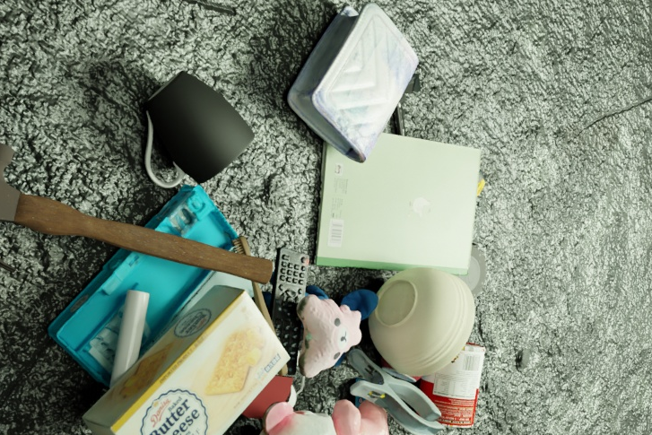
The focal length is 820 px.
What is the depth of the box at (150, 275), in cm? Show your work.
Endpoints: (230, 224), (85, 371)
Physical size ≈ 22.9 cm
Apparent size = √((230 - 85)² + (371 - 224)²) = 206 px
Depth = focal length · physical size / apparent size = 820 · 22.9 / 206 = 91.2 cm
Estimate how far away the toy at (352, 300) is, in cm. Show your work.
Endpoints: (265, 300), (378, 300)
Physical size ≈ 14.3 cm
Apparent size = 378 - 265 = 113 px
Depth = focal length · physical size / apparent size = 820 · 14.3 / 113 = 103.8 cm
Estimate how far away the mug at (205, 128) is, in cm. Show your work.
Endpoints: (157, 90), (230, 163)
Physical size ≈ 11.1 cm
Apparent size = √((230 - 157)² + (163 - 90)²) = 103 px
Depth = focal length · physical size / apparent size = 820 · 11.1 / 103 = 88.4 cm
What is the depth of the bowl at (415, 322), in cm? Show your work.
Endpoints: (418, 267), (418, 378)
Physical size ≈ 14.6 cm
Apparent size = 378 - 267 = 111 px
Depth = focal length · physical size / apparent size = 820 · 14.6 / 111 = 107.9 cm
